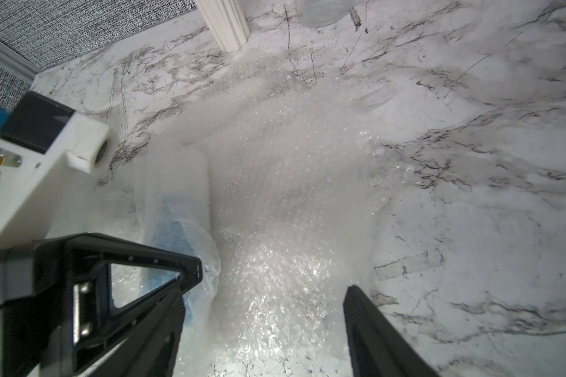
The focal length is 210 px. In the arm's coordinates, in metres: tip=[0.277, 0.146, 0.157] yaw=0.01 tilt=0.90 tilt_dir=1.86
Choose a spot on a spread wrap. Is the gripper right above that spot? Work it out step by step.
Spread wrap: pixel (289, 196)
Spot straight below the gripper: (303, 289)
Error right in the image: about -0.009 m
Error up in the image: about 0.097 m
Image right, in the arm's axes = (cos(yaw), sin(yaw)) = (cos(0.01), sin(0.01)) = (1.000, 0.010)
Image up, in the arm's axes = (-sin(yaw), cos(yaw)) = (-0.010, 1.000)
Move = error right * image right + error up * image up = -0.009 * (1.000, 0.010) + 0.097 * (-0.010, 1.000) = (-0.010, 0.097) m
New position = tip + move = (0.277, 0.146) + (-0.010, 0.097) = (0.267, 0.243) m
Distance to move = sqrt((-0.010)^2 + 0.097^2) = 0.098 m
Lined up (within 0.02 m)? 0.098 >= 0.02, so no
